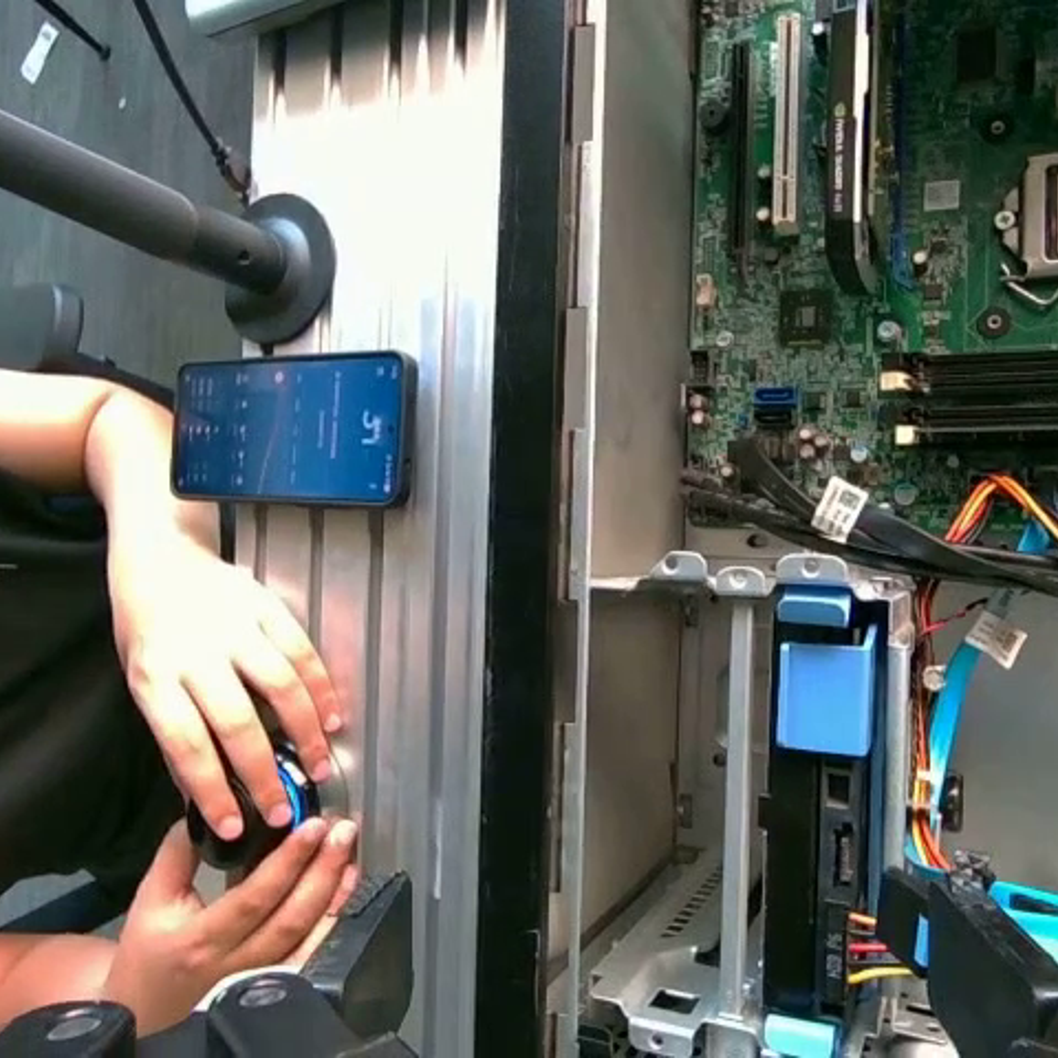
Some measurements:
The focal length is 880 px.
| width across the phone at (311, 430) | 78 millimetres. |
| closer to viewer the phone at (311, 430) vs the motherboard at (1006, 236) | The motherboard. |
